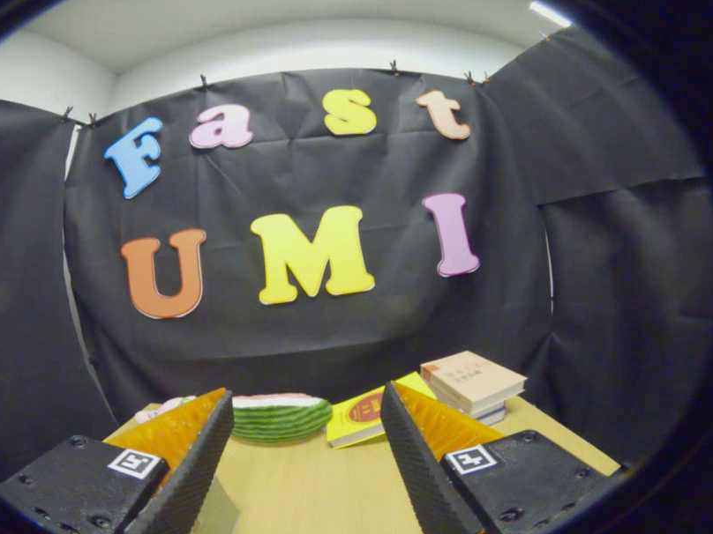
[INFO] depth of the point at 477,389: 53.7 cm
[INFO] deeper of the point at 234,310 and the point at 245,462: The point at 234,310
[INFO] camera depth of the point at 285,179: 81.3 cm
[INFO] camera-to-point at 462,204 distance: 90.8 cm
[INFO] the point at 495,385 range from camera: 53.9 cm
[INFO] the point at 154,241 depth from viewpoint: 74.0 cm
